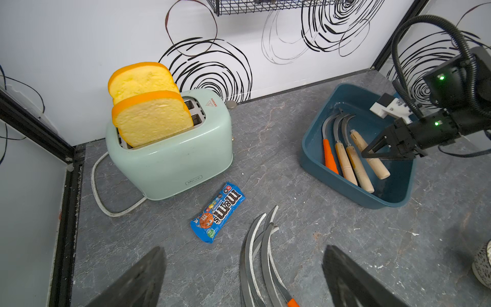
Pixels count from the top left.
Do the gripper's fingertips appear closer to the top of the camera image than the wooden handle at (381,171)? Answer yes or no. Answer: no
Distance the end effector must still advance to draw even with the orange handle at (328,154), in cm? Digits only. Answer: 36.0
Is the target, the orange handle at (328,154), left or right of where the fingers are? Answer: right
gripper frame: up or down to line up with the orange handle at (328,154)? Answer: down
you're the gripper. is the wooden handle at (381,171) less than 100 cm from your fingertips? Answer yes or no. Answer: yes
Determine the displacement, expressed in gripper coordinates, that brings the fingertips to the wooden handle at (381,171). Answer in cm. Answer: 31.9 right, then 12.4 down, then 27.8 forward
